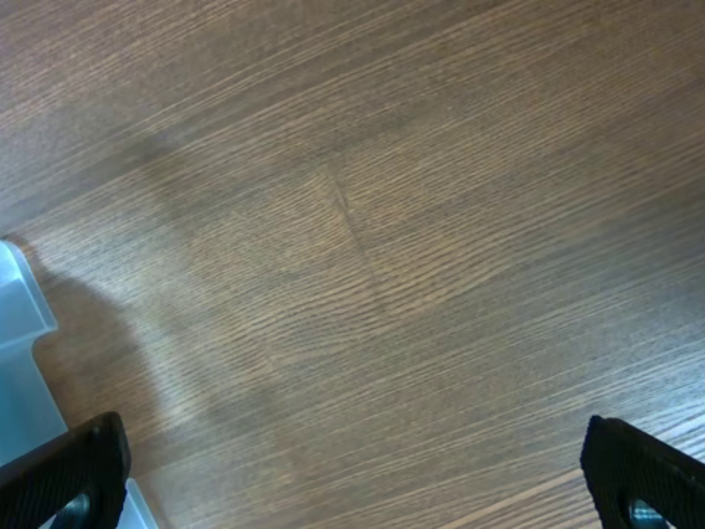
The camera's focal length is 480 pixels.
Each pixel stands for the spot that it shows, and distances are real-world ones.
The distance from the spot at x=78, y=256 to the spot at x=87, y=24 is 142 mm.
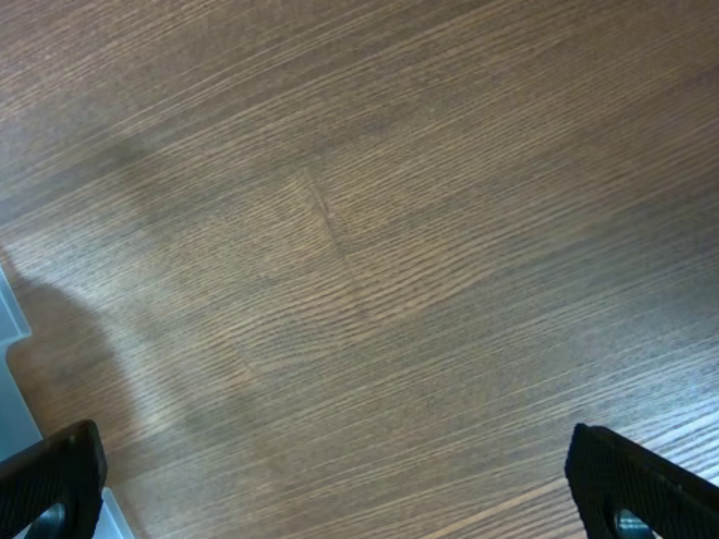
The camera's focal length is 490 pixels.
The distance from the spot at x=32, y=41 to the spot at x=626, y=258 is 371 mm.
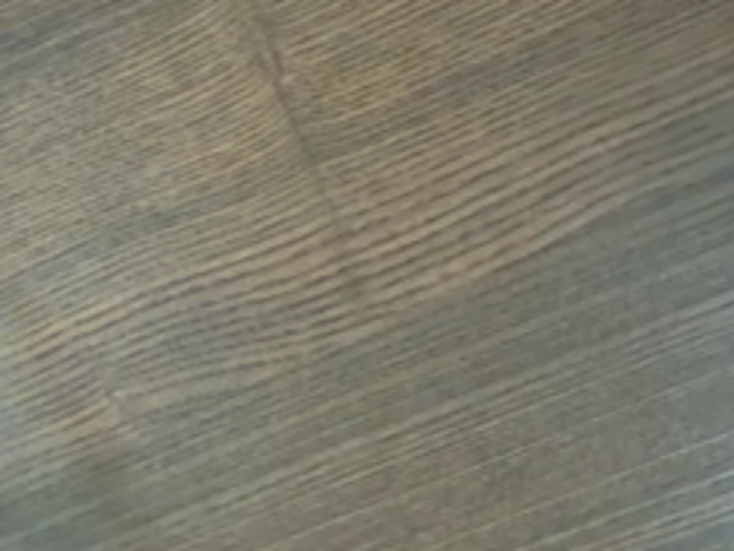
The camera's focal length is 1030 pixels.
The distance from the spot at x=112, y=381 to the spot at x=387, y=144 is 100 mm.
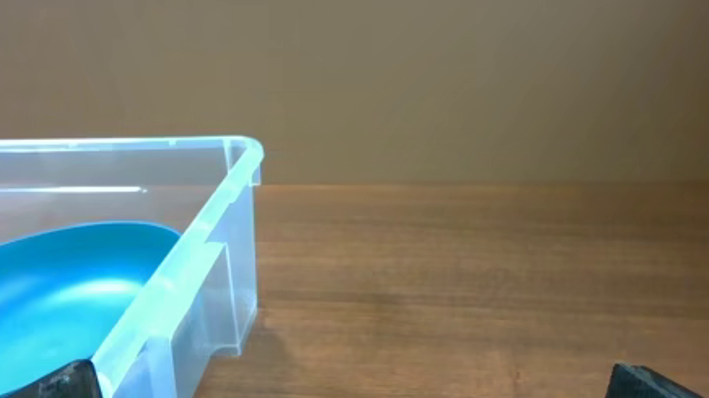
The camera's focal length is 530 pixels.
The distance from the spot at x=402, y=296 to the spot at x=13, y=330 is 286 mm.
